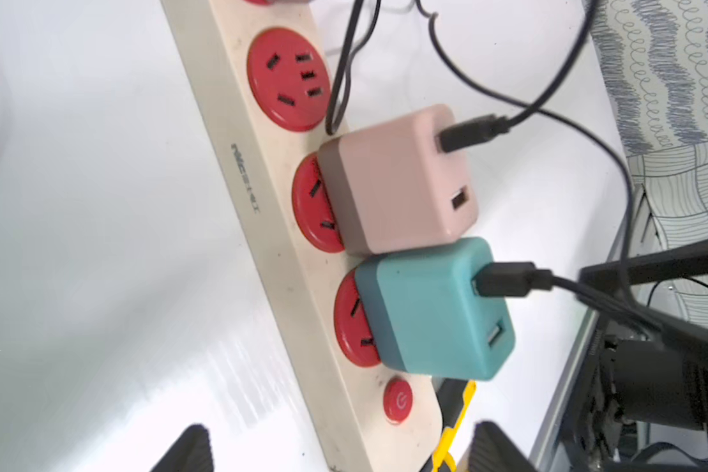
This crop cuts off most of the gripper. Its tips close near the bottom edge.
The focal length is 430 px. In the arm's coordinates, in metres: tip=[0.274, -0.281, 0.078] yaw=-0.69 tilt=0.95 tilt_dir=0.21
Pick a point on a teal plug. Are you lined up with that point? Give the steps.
Teal plug: pixel (441, 331)
Where the gripper would land, going straight down: (209, 398)
Gap right in the image ≈ 0.051 m
Gap up in the image ≈ 0.020 m
Image right, in the arm's axes = (cos(yaw), sin(yaw)) = (cos(-0.69), sin(-0.69)) = (0.771, -0.637)
Image up, in the arm's axes = (-sin(yaw), cos(yaw)) = (0.637, 0.771)
Move = gap right × image right + gap up × image up = 0.051 × (0.771, -0.637) + 0.020 × (0.637, 0.771) = (0.052, -0.017) m
Goal = tip + move = (0.274, -0.281) + (0.052, -0.017) = (0.326, -0.298) m
Distance to move = √(0.052² + (-0.017)²) = 0.055 m
Lined up (within 0.02 m)? 0.055 ≥ 0.02, so no
